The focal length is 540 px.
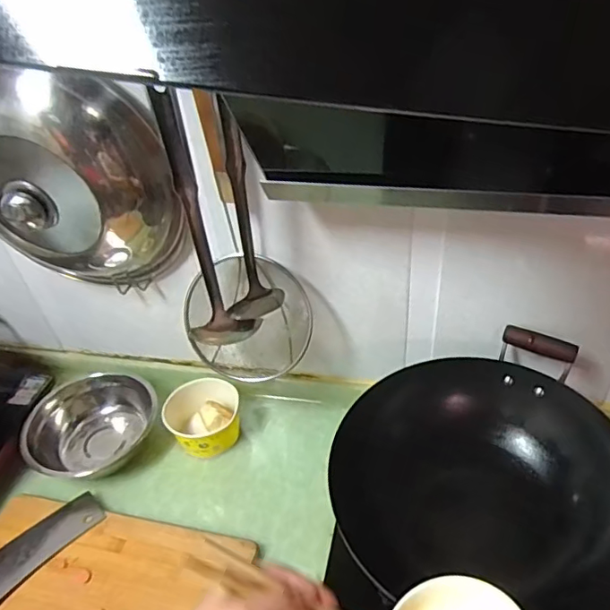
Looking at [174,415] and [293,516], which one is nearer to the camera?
[293,516]

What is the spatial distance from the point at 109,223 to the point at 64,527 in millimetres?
423

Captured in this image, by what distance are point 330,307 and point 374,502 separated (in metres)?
0.28

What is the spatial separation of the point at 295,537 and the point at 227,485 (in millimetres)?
138

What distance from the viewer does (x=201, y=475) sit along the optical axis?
0.81m

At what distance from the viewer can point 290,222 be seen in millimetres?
704

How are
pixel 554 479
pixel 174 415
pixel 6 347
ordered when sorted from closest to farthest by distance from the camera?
1. pixel 554 479
2. pixel 174 415
3. pixel 6 347

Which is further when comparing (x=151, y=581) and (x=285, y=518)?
(x=285, y=518)

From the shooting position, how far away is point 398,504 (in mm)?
612

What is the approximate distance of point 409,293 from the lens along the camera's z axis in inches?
28.69

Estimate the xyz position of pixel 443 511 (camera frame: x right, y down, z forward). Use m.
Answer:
(0.162, 0.240, 0.601)

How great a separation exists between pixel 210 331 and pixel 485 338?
1.237ft

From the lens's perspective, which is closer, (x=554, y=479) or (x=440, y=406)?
(x=554, y=479)

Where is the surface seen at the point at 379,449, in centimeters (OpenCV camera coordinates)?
(9.0, 17.3, 62.6)

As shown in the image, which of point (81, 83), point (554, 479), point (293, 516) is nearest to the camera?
point (554, 479)

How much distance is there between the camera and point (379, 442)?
24.73 inches

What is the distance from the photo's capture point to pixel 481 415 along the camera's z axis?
0.64 meters

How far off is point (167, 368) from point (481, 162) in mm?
596

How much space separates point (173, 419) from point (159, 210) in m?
0.33

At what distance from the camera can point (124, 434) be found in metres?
0.91

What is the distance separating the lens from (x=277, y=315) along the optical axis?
79.9 cm

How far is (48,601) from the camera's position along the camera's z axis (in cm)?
67.8

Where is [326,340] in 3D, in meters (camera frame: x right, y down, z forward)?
(0.035, 0.057, 0.818)
